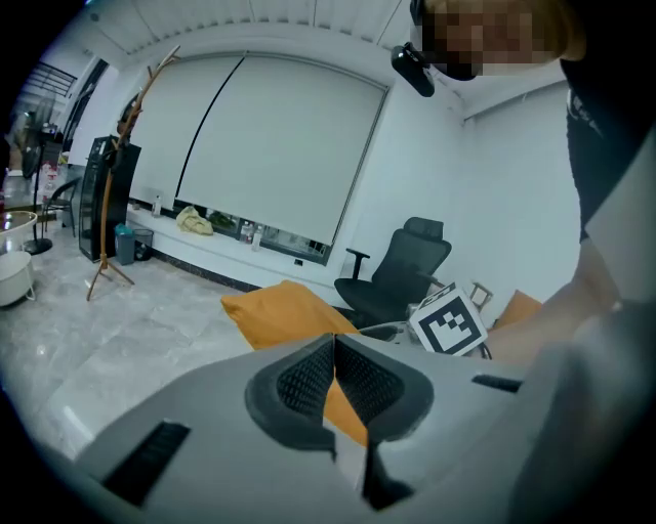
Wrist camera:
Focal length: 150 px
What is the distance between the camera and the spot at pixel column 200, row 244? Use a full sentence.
From the lens, the spot at pixel column 200, row 244 is about 1.10 metres away.

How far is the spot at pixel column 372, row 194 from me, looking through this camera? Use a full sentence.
The spot at pixel column 372, row 194 appears at a camera distance of 1.24 metres.

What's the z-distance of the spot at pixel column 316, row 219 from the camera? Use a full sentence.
The camera is separated from the spot at pixel column 316, row 219 by 1.39 metres.

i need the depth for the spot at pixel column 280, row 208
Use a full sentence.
The camera is separated from the spot at pixel column 280, row 208 by 1.32 metres.

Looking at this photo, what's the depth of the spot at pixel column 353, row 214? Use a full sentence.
In this image, the depth of the spot at pixel column 353, row 214 is roughly 1.26 metres.

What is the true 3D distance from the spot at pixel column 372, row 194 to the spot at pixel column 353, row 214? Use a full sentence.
A straight line from the spot at pixel column 372, row 194 to the spot at pixel column 353, row 214 would be 0.24 metres long.

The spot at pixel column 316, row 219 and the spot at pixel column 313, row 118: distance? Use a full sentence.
A string stretched from the spot at pixel column 316, row 219 to the spot at pixel column 313, row 118 would measure 1.00 metres.

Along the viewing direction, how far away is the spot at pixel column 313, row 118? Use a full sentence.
The spot at pixel column 313, row 118 has a depth from the camera of 1.16 metres.

